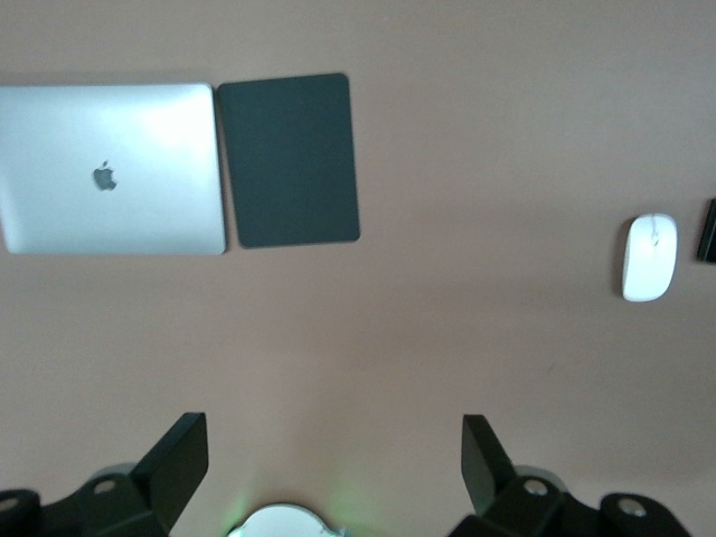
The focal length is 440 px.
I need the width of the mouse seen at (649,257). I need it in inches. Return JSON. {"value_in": 2.5}
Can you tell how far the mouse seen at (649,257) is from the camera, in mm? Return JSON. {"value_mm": 543}
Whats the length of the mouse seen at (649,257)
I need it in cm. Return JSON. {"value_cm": 11.5}
